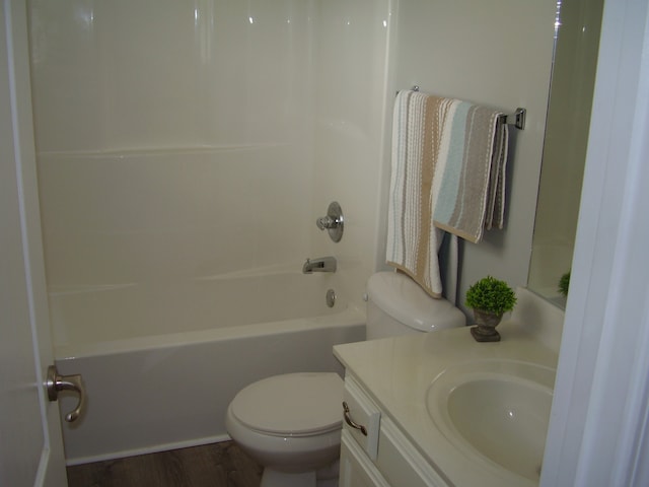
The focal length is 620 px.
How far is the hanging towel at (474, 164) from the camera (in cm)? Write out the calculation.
Edges: (481, 104), (466, 240)
Real size ≈ 36.8 cm
Apparent size = √((481 − 466)² + (240 − 104)²) = 137 px
Distance from the camera = focal length × real size / apparent size = 620 × 36.8 / 137 = 166.5 cm
